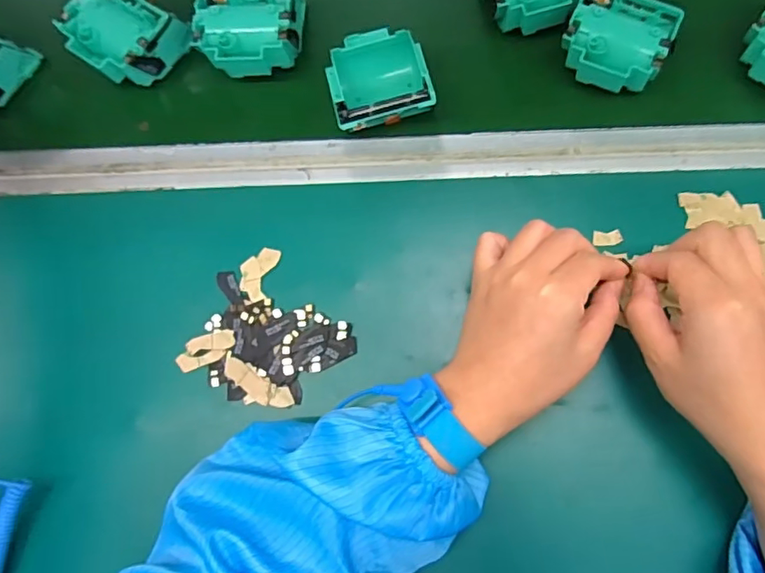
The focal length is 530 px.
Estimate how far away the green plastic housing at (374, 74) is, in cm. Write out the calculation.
Opposite edges: (329, 90), (426, 65)
Physical size ≈ 7.7 cm
Size in pixels = √((426 - 329)² + (90 - 65)²) = 100 px
Depth = focal length × physical size / size in pixels = 530 × 7.7 / 100 = 40.8 cm
